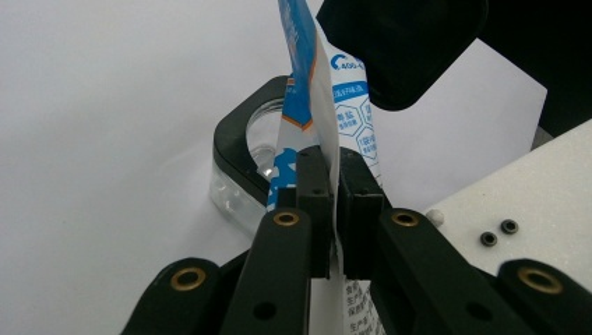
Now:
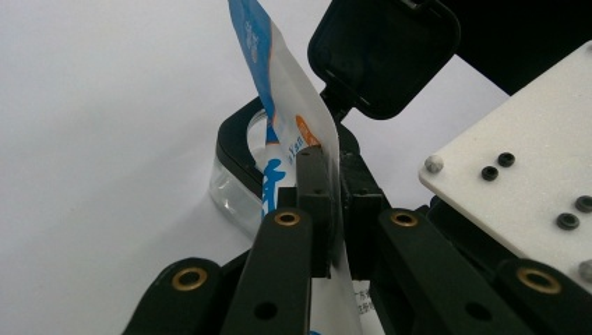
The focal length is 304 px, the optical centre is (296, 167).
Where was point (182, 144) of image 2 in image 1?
[178, 143]
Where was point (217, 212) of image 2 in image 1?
[217, 214]
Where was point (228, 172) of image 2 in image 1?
[226, 175]
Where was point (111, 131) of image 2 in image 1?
[101, 132]
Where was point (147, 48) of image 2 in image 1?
[137, 39]
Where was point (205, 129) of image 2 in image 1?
[202, 126]
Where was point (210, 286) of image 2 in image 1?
on the gripper
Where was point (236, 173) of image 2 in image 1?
[235, 178]
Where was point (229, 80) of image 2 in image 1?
[227, 70]
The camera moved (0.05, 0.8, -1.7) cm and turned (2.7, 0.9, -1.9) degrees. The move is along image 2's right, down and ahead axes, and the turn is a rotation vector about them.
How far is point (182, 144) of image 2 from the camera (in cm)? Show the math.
Match in image 1: (178, 143)
Lens distortion: small
With the camera's turn undone = (178, 143) rotated by (-2.7, -0.9, 1.9) degrees = (173, 153)
Shift in x = 173 - 182 = -9 px, too small to triangulate
Depth by eye ≈ 24.7 cm
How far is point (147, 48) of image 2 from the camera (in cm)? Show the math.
Match in image 1: (137, 39)
Lens distortion: small
With the camera's turn undone = (137, 39) rotated by (-2.7, -0.9, 1.9) degrees = (138, 49)
Shift in x = 138 - 147 = -9 px, too small to triangulate
Depth by eye ≈ 28.3 cm
